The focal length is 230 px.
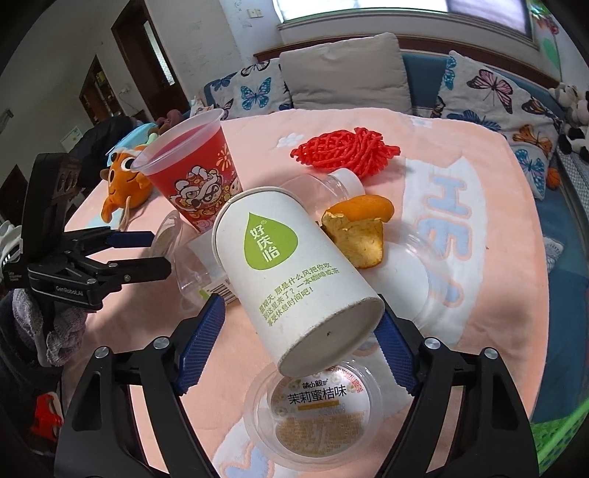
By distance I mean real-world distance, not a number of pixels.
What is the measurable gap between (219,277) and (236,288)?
0.053 meters

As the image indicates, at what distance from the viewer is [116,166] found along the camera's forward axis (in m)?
0.301

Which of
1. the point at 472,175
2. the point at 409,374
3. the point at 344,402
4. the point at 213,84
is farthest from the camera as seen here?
the point at 213,84

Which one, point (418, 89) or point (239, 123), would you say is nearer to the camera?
point (239, 123)

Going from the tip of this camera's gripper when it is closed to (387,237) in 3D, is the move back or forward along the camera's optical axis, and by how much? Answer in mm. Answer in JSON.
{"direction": "forward", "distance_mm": 50}

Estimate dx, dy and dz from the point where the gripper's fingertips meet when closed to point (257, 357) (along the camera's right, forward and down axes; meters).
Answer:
(-0.029, 0.014, 0.048)

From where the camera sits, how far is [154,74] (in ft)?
5.722

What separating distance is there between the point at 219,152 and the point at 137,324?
19.1 centimetres

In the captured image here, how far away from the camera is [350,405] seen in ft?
0.286

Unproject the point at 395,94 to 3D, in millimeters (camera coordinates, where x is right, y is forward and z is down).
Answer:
(407, 734, -588)

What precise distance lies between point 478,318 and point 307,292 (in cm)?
13.5

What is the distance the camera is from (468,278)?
135 mm

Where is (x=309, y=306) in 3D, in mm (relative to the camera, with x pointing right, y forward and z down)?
(4, 75, 24)

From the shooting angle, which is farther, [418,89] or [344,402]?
[418,89]

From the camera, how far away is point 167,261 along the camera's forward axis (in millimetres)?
158

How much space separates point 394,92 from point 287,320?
3.251 ft

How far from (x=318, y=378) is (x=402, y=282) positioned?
0.300 feet

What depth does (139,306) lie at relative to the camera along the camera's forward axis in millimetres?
196

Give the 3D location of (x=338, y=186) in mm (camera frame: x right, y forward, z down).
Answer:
(32, 173, -40)

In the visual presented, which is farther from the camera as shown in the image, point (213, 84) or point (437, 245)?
point (213, 84)

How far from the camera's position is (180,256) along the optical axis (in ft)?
0.544

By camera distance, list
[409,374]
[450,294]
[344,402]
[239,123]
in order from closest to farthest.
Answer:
[409,374] < [344,402] < [450,294] < [239,123]

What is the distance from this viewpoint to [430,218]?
17.9 centimetres

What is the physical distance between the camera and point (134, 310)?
0.636 feet

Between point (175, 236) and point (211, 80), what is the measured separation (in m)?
1.784

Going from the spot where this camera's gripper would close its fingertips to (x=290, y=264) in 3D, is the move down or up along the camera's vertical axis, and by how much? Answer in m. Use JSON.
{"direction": "up", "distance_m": 0.026}

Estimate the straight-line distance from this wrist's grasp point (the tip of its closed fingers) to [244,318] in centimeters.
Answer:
6.0
